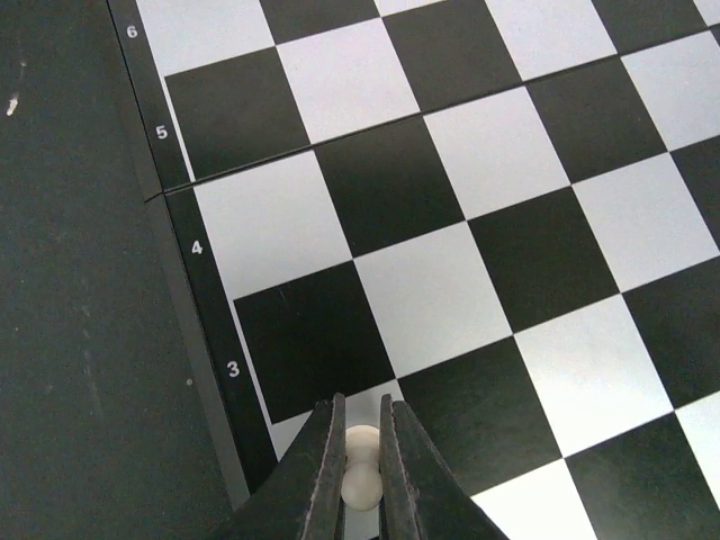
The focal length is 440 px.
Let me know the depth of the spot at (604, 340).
Estimated at 4.4 in.

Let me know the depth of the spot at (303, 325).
Estimated at 4.2 in.

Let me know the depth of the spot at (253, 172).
Estimated at 4.5 in.

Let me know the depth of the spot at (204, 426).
Estimated at 4.6 in.

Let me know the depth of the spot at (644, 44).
Estimated at 5.1 in.

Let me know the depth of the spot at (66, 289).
Estimated at 4.7 in.

